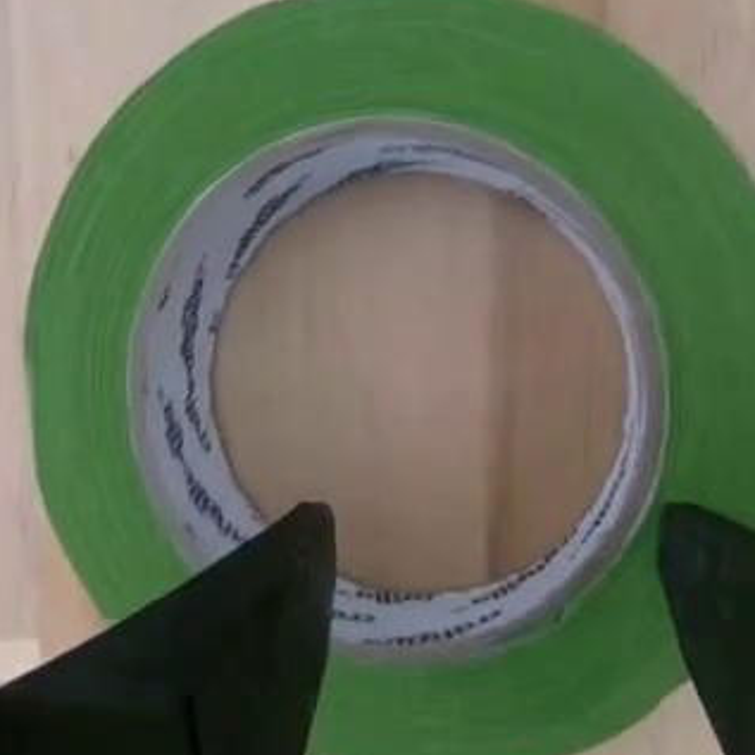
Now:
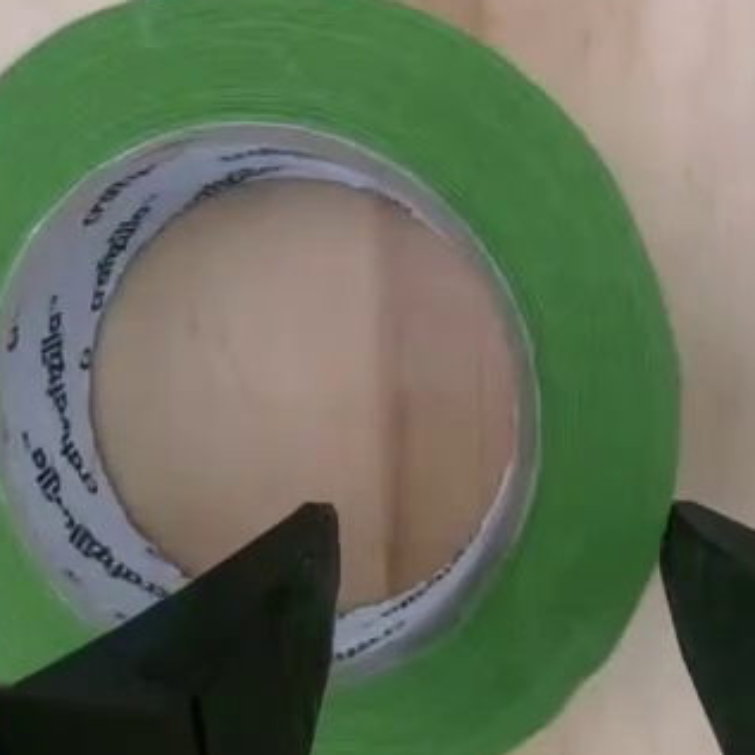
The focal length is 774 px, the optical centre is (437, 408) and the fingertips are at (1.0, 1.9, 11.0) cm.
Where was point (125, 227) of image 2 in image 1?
[271, 204]
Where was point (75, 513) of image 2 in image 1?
[193, 469]
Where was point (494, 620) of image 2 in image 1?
[597, 614]
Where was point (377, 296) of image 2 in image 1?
[494, 291]
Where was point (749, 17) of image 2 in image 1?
out of view
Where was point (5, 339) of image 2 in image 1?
[158, 298]
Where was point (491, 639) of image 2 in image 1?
[592, 632]
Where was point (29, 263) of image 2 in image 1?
[188, 229]
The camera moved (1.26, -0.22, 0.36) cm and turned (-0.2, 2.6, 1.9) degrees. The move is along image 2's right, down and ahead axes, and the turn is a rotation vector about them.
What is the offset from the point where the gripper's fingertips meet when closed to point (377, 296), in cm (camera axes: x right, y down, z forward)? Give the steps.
Same point in image 1: (494, 291)
Lens distortion: small
With the camera's turn undone = (494, 291) rotated by (0.2, -2.6, -1.9) degrees = (455, 287)
Disparity in x = 455 − 377 = 78 px
Pixels from centre = 455 − 437 = 18 px
Depth = (focal length × move right − pixels from centre × move ahead) / disparity = (774 × 1.26 − 18 × 0.36) / 78 = (975.24 − 6.48) / 78 = 968.76 / 78 = 12.4 cm
Right of the camera = (x − centre x) × depth / focal length = (377 − 437) × 12.4 / 774 = -1.0 cm
Down from the camera = (y − centre y) × depth / focal length = (296 − 408) × 12.4 / 774 = -1.8 cm
Offset = (right, down, depth) − fingertips = (-1.0, -1.8, 12.4) − (1.0, 1.9, 11.0) = (-2.0, -3.7, 1.4) cm
Would the fingertips close on that exact spot? no
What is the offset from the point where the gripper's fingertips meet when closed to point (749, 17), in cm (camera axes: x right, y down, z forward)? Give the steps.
Same point in image 1: out of view, so can't triangulate
Estimated depth ≈ 11.5 cm
Right of the camera = (x − centre x) × depth / focal length = (749 − 437) × 11.5 / 774 = 4.6 cm
Down from the camera = (y − centre y) × depth / focal length = (17 − 408) × 11.5 / 774 = -5.8 cm
Offset = (right, down, depth) − fingertips = (4.6, -5.8, 11.5) − (1.0, 1.9, 11.0) = (3.6, -7.7, 0.5) cm
Would the fingertips close on that exact spot? no
